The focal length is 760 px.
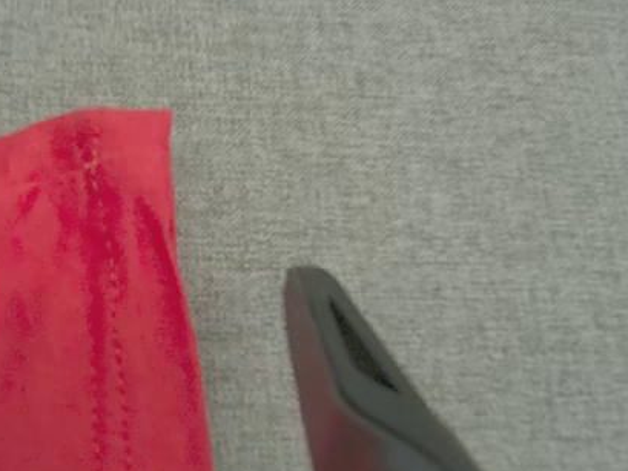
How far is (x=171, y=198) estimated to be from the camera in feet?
0.435

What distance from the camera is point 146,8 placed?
0.149m

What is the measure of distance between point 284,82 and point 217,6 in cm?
2.1

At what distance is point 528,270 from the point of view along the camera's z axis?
0.520 feet

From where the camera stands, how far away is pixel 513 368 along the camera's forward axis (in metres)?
0.150

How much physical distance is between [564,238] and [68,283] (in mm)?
97

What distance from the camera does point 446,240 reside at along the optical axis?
154 mm

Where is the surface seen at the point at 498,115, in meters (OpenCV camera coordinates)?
(0.036, -0.024, 0.169)

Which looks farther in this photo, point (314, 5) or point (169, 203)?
point (314, 5)

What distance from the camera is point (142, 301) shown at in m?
0.123

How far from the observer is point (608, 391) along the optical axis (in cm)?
15.6

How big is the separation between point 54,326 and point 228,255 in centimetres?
3.4

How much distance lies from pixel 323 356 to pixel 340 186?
0.201 ft

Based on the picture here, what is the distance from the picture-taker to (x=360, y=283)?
0.474 feet

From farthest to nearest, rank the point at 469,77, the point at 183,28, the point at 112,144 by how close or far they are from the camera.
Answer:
the point at 469,77 > the point at 183,28 > the point at 112,144

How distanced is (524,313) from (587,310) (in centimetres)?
1.3

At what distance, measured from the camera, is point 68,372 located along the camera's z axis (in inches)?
4.56

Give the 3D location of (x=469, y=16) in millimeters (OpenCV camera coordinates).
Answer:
(32, -47, 177)

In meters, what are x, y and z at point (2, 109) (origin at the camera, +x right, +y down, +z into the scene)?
(-0.056, -0.023, 0.130)

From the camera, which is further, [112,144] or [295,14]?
[295,14]

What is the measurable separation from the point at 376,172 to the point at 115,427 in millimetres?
71

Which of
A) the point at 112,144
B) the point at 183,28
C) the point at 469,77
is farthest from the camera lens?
the point at 469,77
